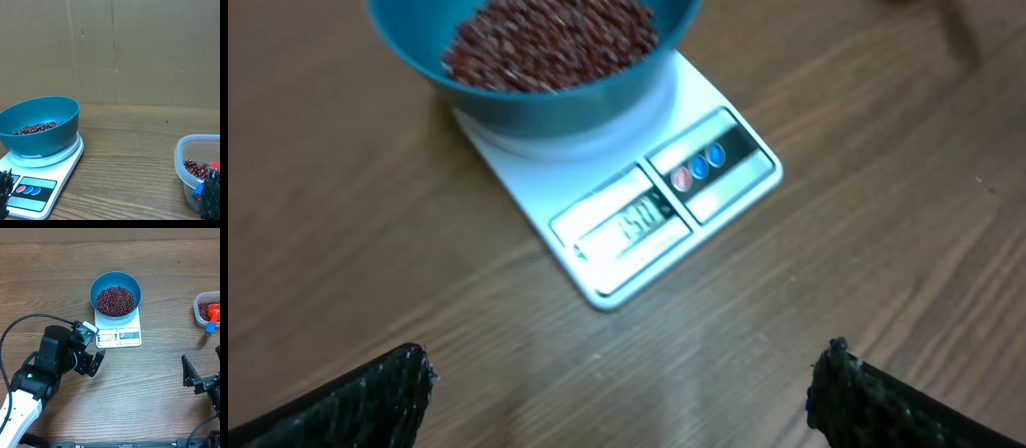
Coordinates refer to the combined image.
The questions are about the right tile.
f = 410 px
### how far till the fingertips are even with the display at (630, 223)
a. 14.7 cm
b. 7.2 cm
a

